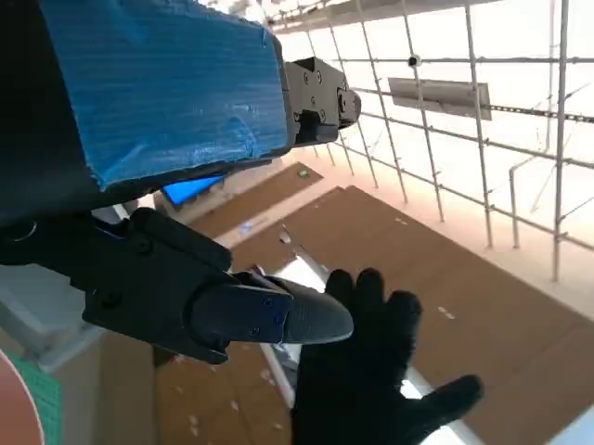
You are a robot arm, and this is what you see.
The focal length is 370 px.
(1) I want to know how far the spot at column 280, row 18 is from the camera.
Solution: I'd say 424.2 centimetres.
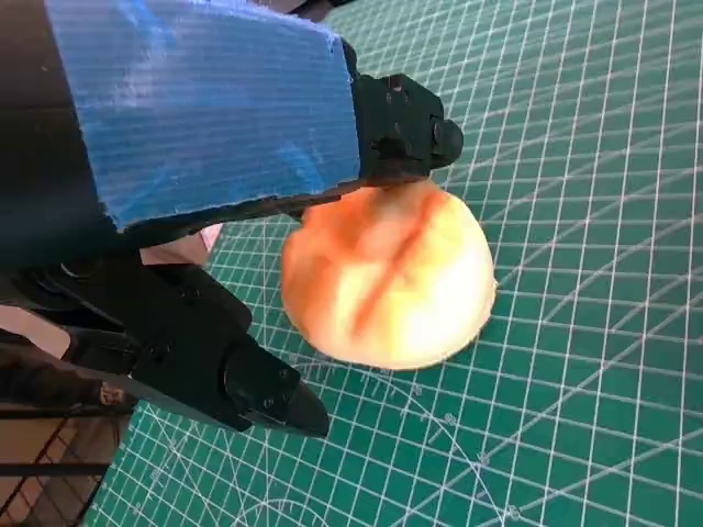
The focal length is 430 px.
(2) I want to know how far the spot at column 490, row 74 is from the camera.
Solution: I'd say 21.2 centimetres.
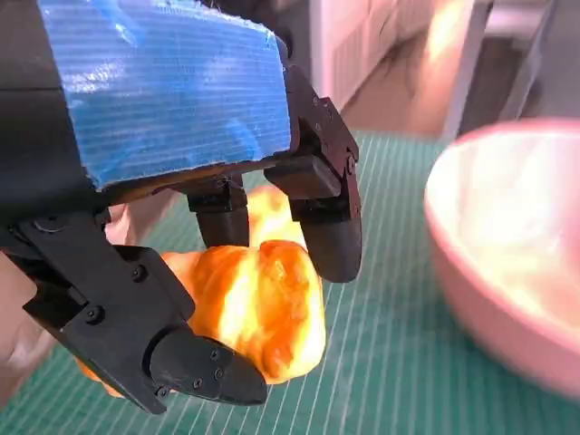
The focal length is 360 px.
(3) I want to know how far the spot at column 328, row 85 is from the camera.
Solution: I'd say 144.8 centimetres.
